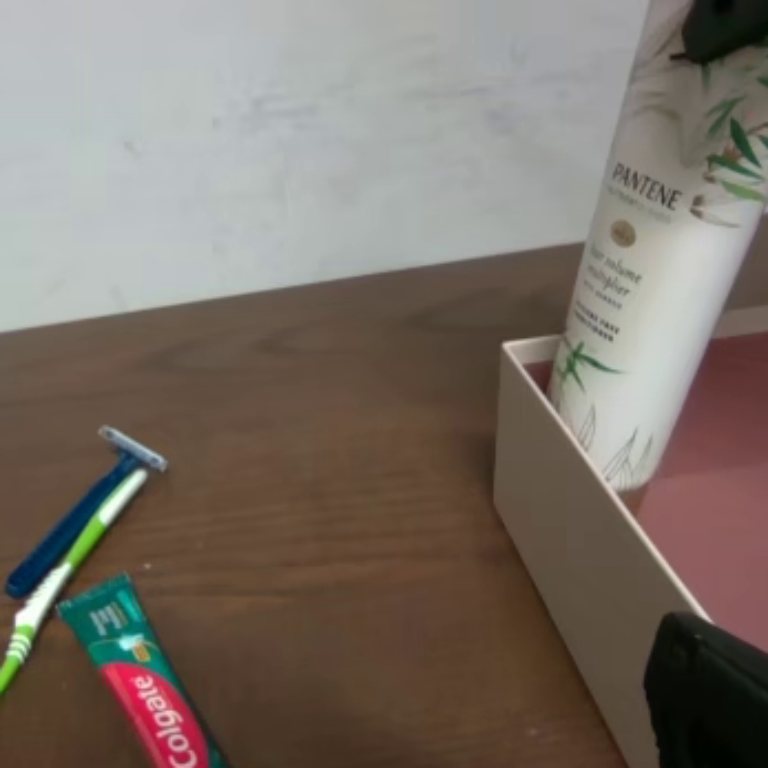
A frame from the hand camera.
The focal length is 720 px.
Input: Tool tip moves 20 centimeters along its heading. Still short of the toothpaste tube at pixel (102,616) afterwards? Return a boolean.
Output: false
Input: Along the approach direction, how far must the gripper still advance to reach the green toothbrush, in centimetres?
Output: 17.7 centimeters
Input: Tell me the sideways offset of the toothpaste tube at pixel (102,616) relative to the end effector. [centimetres]
Output: left 8.1 centimeters
Input: Should the hand be moved left or right to match up with the green toothbrush?
Output: left
